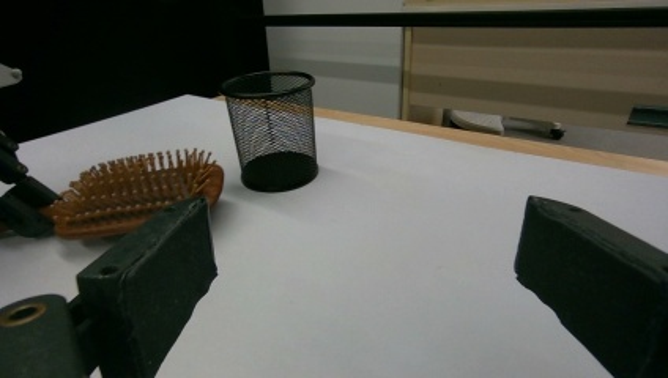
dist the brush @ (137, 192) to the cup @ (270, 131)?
128 mm
